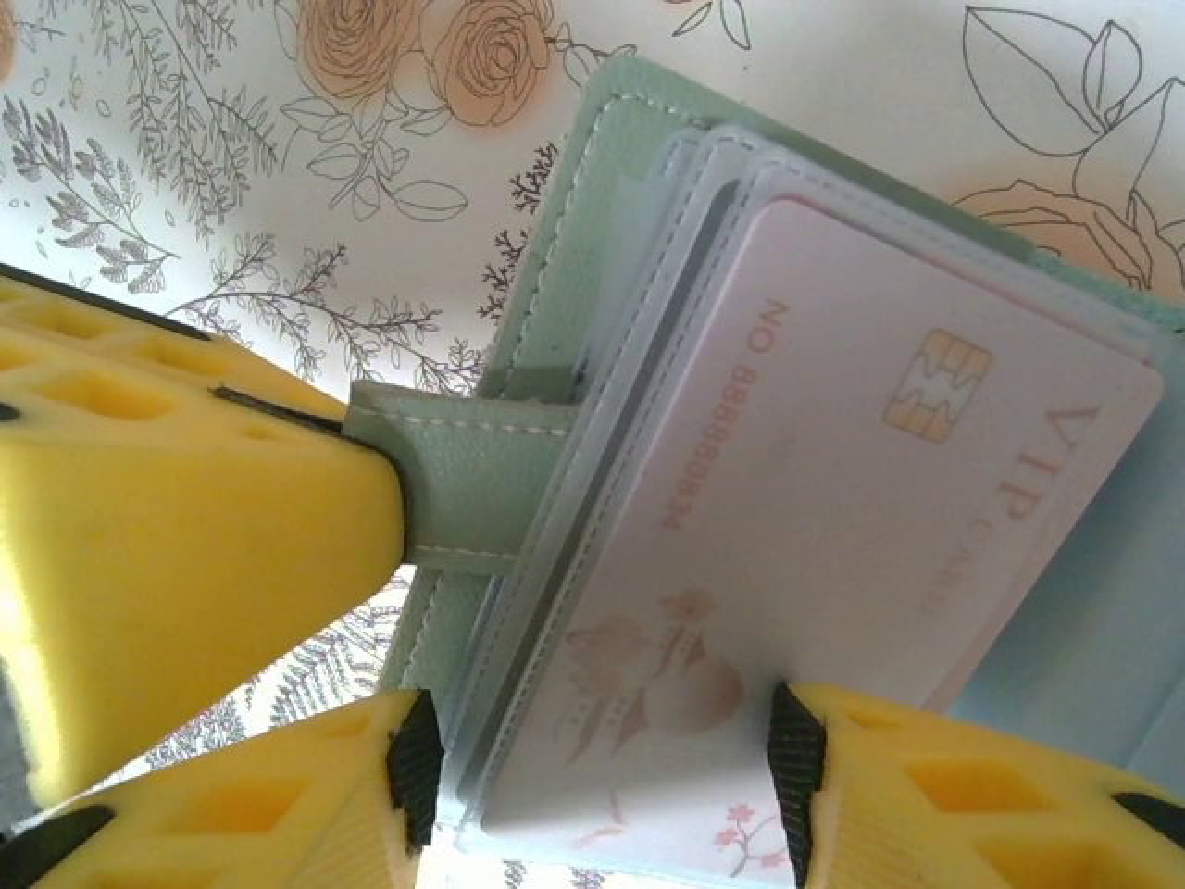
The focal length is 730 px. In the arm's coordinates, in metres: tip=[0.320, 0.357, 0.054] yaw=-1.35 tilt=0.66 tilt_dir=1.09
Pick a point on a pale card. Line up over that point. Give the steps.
Pale card: pixel (873, 500)
Where the gripper would land: (607, 719)
Gap right in the picture: about 0.032 m
Gap up in the picture: about 0.030 m
Picture right, in the arm's axes = (cos(yaw), sin(yaw)) = (cos(-1.35), sin(-1.35)) = (0.219, -0.976)
Picture up, in the arm's axes = (-sin(yaw), cos(yaw)) = (0.976, 0.219)
Move = gap right * picture right + gap up * picture up = 0.032 * (0.219, -0.976) + 0.030 * (0.976, 0.219) = (0.036, -0.025) m
New position = tip + move = (0.320, 0.357) + (0.036, -0.025) = (0.356, 0.332) m
Distance to move = sqrt(0.036^2 + (-0.025)^2) = 0.044 m
Lined up to begin with (within 0.02 m)? 0.044 >= 0.02, so no
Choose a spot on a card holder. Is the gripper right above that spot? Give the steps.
Card holder: pixel (589, 186)
Where the gripper would land: (607, 719)
Gap right in the picture: about 0.005 m, after correcting for the viewing angle (in raw pixels, the point is left of the landing spot)
Gap up in the picture: about 0.064 m
Picture right, in the arm's axes = (cos(yaw), sin(yaw)) = (cos(-1.35), sin(-1.35)) = (0.219, -0.976)
Picture up, in the arm's axes = (-sin(yaw), cos(yaw)) = (0.976, 0.219)
Move = gap right * picture right + gap up * picture up = 0.005 * (0.219, -0.976) + 0.064 * (0.976, 0.219) = (0.064, 0.009) m
New position = tip + move = (0.320, 0.357) + (0.064, 0.009) = (0.384, 0.366) m
Distance to move = sqrt(0.064^2 + 0.009^2) = 0.065 m
Lined up (within 0.02 m)? 0.065 >= 0.02, so no
